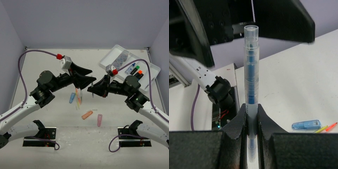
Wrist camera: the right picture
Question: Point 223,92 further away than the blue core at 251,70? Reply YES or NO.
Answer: YES

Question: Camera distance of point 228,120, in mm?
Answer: 525

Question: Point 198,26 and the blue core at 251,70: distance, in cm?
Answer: 4.6

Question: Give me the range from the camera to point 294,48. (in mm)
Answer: 725

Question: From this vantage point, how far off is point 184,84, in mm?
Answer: 796

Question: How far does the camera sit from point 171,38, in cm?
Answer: 12.2

